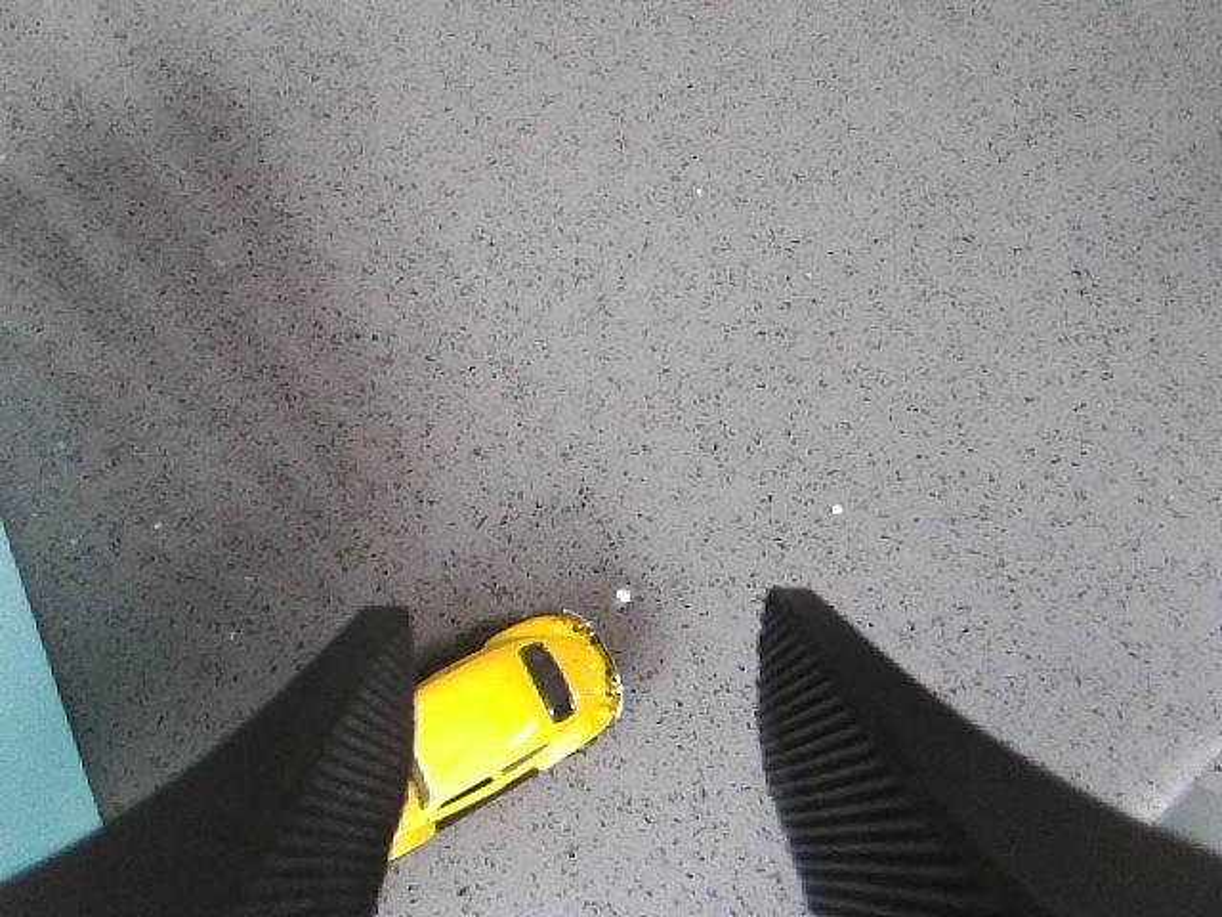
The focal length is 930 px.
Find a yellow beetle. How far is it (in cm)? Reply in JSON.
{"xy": [520, 705], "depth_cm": 30.2}
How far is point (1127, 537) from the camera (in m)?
0.36
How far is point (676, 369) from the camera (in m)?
0.39
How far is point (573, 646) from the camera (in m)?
0.32
